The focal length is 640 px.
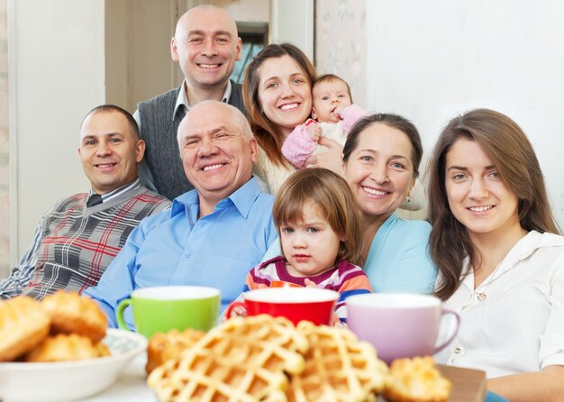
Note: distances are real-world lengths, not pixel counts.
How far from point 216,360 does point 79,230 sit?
5.86ft

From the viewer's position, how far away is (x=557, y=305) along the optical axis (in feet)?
4.18

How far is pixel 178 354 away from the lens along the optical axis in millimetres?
677

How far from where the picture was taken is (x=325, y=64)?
3367 millimetres

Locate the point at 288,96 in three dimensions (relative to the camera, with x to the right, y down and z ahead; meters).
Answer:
(0.02, -0.36, 2.25)

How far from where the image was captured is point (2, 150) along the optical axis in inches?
145

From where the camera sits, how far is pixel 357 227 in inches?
59.0

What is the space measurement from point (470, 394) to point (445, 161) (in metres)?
0.90

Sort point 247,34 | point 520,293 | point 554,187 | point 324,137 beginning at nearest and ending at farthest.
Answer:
point 520,293, point 554,187, point 324,137, point 247,34

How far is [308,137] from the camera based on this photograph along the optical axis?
2154 mm

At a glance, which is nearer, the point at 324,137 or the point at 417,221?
the point at 417,221

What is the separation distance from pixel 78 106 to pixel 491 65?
2609mm

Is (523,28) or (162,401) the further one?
(523,28)

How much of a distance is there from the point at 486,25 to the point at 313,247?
86cm

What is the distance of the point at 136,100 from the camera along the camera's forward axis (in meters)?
5.06

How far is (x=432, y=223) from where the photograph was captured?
167 cm

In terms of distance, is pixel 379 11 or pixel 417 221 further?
pixel 379 11

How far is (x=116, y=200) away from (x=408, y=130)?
3.68 feet

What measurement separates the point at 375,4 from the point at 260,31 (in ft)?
13.4

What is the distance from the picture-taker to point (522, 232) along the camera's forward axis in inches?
58.5

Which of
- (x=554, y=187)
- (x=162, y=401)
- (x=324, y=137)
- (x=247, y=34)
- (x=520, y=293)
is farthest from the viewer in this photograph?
(x=247, y=34)

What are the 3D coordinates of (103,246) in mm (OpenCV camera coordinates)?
(-608, 155, 2191)

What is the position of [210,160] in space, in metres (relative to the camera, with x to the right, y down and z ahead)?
(-0.21, -0.12, 1.91)
